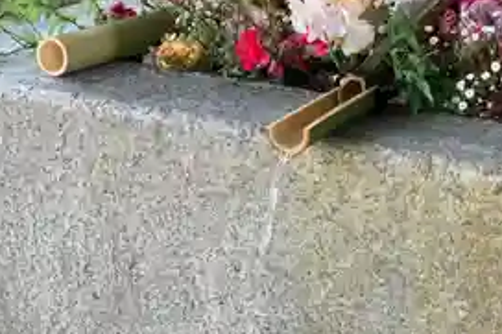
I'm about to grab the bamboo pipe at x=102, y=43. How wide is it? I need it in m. 0.05
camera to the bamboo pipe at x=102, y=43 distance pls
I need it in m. 2.61
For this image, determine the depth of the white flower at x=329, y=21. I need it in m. 2.44
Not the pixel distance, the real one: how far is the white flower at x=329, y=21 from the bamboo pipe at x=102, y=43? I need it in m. 0.37
